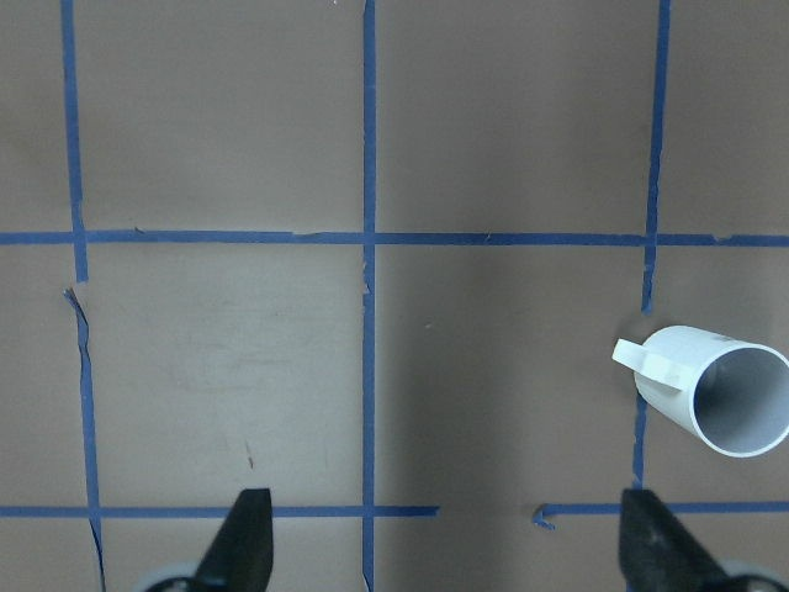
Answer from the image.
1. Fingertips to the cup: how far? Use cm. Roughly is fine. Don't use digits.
Forty-two centimetres
